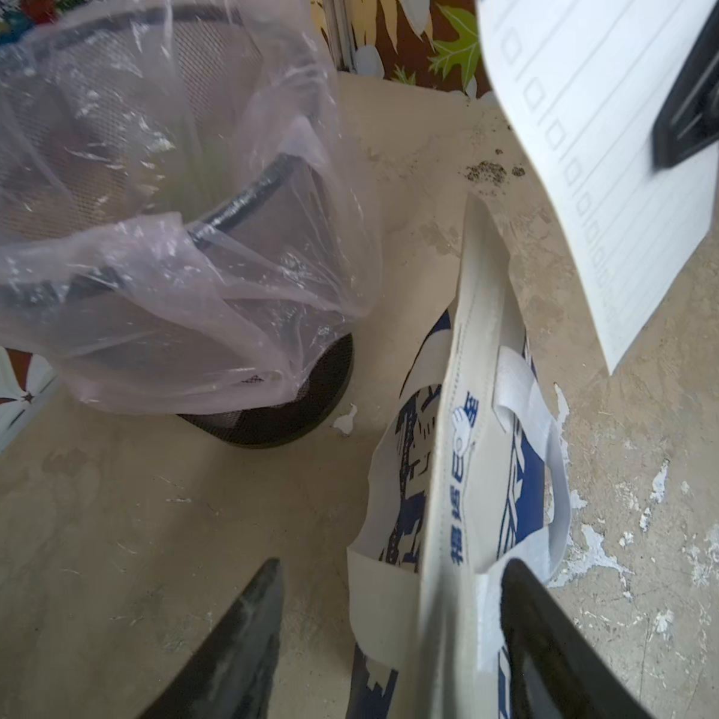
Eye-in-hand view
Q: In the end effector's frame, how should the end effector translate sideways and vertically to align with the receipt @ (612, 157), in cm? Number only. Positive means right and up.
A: 5.6, 8.4
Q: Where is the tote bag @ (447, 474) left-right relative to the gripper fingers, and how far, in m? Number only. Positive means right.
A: 0.016
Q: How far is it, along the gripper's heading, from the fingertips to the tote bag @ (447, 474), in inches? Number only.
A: 1.1
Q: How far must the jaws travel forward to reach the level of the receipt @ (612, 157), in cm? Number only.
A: 5.0
